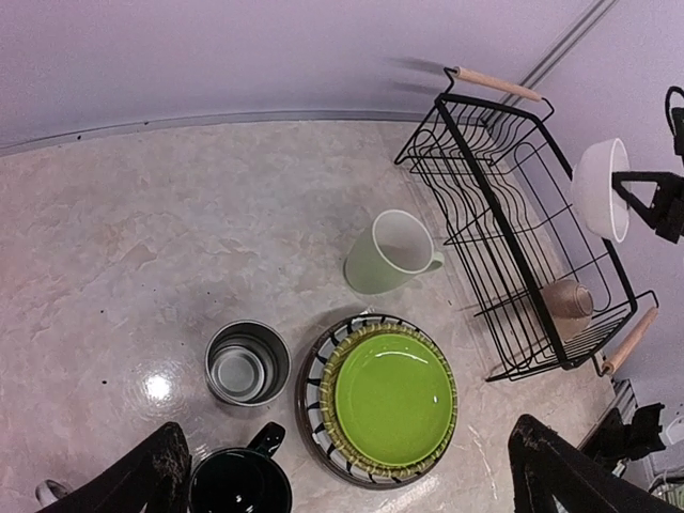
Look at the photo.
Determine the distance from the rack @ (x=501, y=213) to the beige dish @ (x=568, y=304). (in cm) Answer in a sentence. The actual distance between the rack @ (x=501, y=213) and the beige dish @ (x=568, y=304) is close to 25.5cm.
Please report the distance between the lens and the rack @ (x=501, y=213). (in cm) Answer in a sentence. The range from the camera to the rack @ (x=501, y=213) is 44.5cm.
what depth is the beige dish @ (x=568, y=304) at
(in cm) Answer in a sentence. The depth of the beige dish @ (x=568, y=304) is 56.1cm.
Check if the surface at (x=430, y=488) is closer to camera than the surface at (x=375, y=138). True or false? True
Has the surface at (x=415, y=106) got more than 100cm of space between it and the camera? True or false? False
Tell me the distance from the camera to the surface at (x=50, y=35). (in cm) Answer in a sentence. The distance from the camera to the surface at (x=50, y=35) comes out to 28.5cm.
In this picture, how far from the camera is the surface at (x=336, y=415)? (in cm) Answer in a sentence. The surface at (x=336, y=415) appears at a camera distance of 36.0cm.
